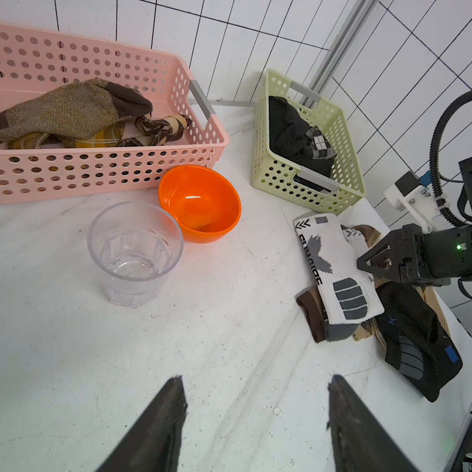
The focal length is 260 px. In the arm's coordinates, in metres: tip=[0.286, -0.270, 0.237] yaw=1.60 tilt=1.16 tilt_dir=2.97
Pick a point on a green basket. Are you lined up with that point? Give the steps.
Green basket: pixel (305, 184)
Going straight down, the gripper lands at: (151, 426)
Offset right in the image ≈ 0.187 m
Offset up in the image ≈ 0.338 m
Image right, in the arm's axes = (cos(yaw), sin(yaw)) = (cos(1.60), sin(1.60)) = (-0.029, 1.000)
Image up, in the arm's axes = (-sin(yaw), cos(yaw)) = (-1.000, -0.029)
Move = offset right · image right + offset up · image up = 0.187 · (-0.029, 1.000) + 0.338 · (-1.000, -0.029) = (-0.343, 0.177) m
New position = tip + move = (0.286, -0.270) + (-0.343, 0.177) = (-0.057, -0.093) m
Length of the move = √((-0.343)² + 0.177²) = 0.386 m
Lined up (within 0.02 m)? 0.386 ≥ 0.02, so no
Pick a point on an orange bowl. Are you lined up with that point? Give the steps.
Orange bowl: pixel (200, 203)
Going straight down, the gripper lands at: (151, 426)
Offset right in the image ≈ 0.011 m
Offset up in the image ≈ 0.256 m
Image right, in the arm's axes = (cos(yaw), sin(yaw)) = (cos(1.60), sin(1.60)) = (-0.029, 1.000)
Image up, in the arm's axes = (-sin(yaw), cos(yaw)) = (-1.000, -0.029)
Move = offset right · image right + offset up · image up = 0.011 · (-0.029, 1.000) + 0.256 · (-1.000, -0.029) = (-0.256, 0.004) m
New position = tip + move = (0.286, -0.270) + (-0.256, 0.004) = (0.030, -0.266) m
Length of the move = √((-0.256)² + 0.004²) = 0.256 m
Lined up (within 0.02 m)? 0.256 ≥ 0.02, so no
